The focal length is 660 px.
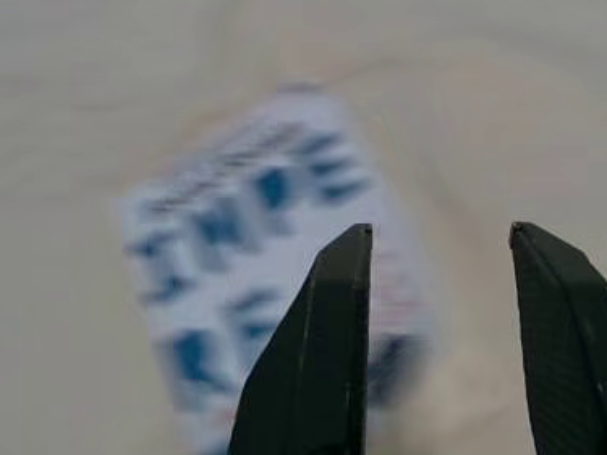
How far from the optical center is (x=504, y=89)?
37.6 centimetres

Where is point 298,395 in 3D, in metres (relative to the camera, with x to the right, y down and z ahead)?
(0.000, 0.019, 0.075)

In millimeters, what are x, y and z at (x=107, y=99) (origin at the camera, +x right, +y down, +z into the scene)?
(-127, -84, 435)

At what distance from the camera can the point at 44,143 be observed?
1.408ft

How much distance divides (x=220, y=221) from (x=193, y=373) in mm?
80

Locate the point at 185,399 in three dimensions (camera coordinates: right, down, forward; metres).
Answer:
(-0.056, 0.083, 0.335)

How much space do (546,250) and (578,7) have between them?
0.35 metres

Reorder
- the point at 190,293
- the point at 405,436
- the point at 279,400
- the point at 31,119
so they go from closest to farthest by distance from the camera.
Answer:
the point at 279,400
the point at 405,436
the point at 190,293
the point at 31,119

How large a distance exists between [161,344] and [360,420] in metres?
0.29

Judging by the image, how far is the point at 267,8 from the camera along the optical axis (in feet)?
1.46

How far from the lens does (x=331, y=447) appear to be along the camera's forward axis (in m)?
0.07

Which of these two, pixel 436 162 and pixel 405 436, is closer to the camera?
pixel 405 436

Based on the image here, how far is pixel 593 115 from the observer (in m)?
0.36

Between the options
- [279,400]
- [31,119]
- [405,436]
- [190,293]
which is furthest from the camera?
[31,119]

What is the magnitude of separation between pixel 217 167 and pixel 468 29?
182 millimetres

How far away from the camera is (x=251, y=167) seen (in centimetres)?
36.5

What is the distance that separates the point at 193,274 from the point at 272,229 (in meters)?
0.05

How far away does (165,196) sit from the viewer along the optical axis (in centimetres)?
38.2

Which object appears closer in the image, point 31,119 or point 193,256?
point 193,256

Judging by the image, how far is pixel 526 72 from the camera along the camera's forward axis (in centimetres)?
37.8

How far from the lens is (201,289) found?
35.2cm

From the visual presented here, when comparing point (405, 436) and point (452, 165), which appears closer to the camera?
point (405, 436)

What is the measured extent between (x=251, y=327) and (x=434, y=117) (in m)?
0.16
